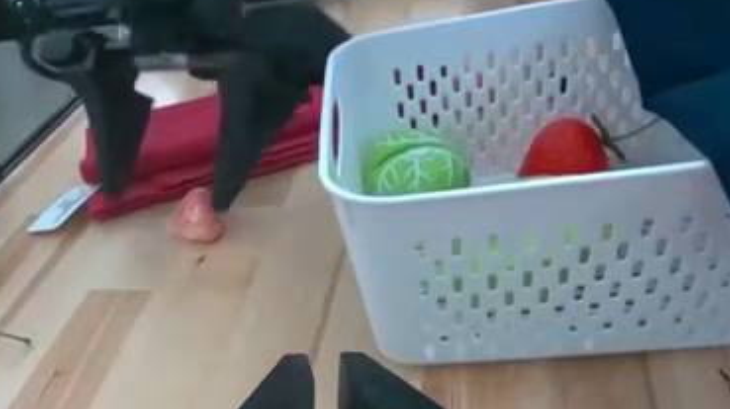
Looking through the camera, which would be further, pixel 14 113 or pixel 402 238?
pixel 14 113

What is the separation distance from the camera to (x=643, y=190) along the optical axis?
20.7 centimetres

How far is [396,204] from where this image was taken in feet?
0.69

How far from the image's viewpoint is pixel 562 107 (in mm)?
341

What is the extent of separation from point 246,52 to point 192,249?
10.7 cm

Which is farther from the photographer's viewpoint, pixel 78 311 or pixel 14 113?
pixel 14 113

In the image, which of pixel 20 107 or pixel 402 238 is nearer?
pixel 402 238

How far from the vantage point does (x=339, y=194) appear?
0.21 metres

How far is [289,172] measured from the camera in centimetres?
39.6

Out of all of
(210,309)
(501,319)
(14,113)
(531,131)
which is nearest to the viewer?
(501,319)

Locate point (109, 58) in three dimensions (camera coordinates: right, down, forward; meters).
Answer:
(-0.143, -0.083, 0.352)

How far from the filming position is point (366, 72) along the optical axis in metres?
0.33

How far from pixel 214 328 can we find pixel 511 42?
0.643 ft

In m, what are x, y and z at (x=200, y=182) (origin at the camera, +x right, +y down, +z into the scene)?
(-0.102, -0.014, 0.392)

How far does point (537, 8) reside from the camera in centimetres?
32.2

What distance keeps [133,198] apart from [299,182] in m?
0.10

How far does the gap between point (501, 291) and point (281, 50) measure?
157mm

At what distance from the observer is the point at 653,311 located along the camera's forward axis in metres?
0.24

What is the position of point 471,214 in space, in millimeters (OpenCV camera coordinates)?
(33, 4, 212)

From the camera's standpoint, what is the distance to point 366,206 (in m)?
0.21

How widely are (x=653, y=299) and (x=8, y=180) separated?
42.0cm

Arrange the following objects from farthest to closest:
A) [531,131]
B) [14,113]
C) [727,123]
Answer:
[14,113], [531,131], [727,123]
